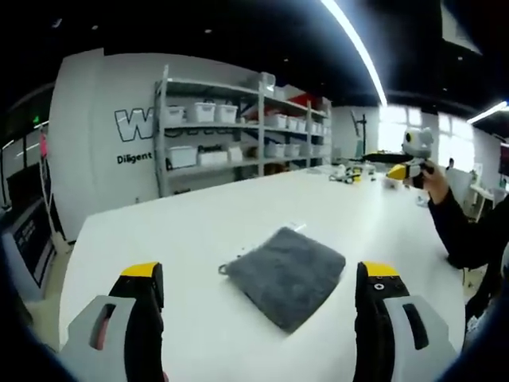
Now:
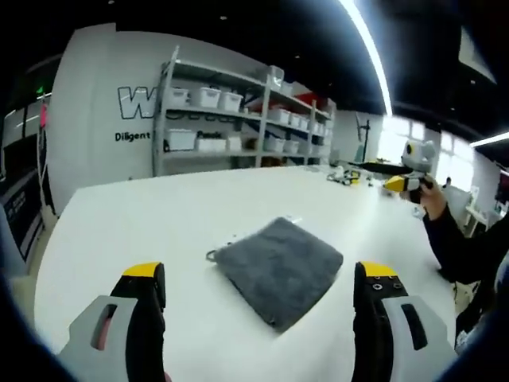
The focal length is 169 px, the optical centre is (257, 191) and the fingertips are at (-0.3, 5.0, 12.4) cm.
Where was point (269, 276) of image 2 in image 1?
[275, 284]
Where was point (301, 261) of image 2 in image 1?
[304, 267]
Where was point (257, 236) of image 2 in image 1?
[262, 248]
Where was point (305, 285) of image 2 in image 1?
[309, 289]
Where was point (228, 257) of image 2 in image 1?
[237, 270]
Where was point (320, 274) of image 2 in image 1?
[323, 278]
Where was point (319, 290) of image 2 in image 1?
[322, 292]
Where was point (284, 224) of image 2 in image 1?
[288, 233]
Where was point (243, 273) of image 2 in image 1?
[252, 283]
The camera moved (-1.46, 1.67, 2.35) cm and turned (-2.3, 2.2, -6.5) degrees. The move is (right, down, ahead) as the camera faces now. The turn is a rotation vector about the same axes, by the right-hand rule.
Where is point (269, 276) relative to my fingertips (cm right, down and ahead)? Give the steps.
In image 1: (275, 284)
Lens distortion: large, but it has little effect on this depth
Without the rotation = (275, 284) rotated by (2.3, -2.2, 6.5) degrees = (258, 276)
Shift in x = 258 - 269 = -11 px
Pixels from centre = 258 - 257 = 1 px
Depth = (focal length × move right - pixels from centre × move ahead) / shift = (169 × (-1.46) - 1 × 2.35) / (-11) = (-246.74 - 2.35) / (-11) = -249.09 / (-11) = 22.6 cm
Right of the camera ≈ 1.7 cm
Down from the camera ≈ 12.5 cm
Offset = (right, down, depth) - fingertips = (1.7, 12.5, 22.6) - (-0.3, 5.0, 12.4) = (2.0, 7.5, 10.2) cm
Between the fingers? no
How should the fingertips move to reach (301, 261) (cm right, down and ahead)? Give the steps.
In image 1: (304, 267)
Lens distortion: too large to triangulate
Estimated depth ≈ 26.8 cm
Right of the camera ≈ 7.5 cm
Down from the camera ≈ 12.2 cm
Offset = (right, down, depth) - fingertips = (7.5, 12.2, 26.8) - (-0.3, 5.0, 12.4) = (7.8, 7.2, 14.4) cm
Between the fingers? no
